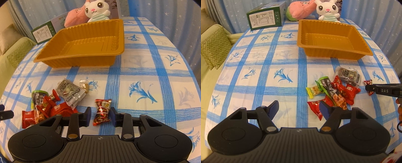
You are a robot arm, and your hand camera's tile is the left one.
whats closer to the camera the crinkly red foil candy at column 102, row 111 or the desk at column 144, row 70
The crinkly red foil candy.
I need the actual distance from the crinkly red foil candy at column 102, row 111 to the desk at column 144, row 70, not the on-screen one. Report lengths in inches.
5.7 in.
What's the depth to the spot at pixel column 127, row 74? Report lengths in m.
0.214 m.
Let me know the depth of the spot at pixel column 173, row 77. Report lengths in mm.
180 mm.
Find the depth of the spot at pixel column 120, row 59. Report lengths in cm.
24.9 cm.
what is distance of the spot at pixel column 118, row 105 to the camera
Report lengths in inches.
6.9 in.
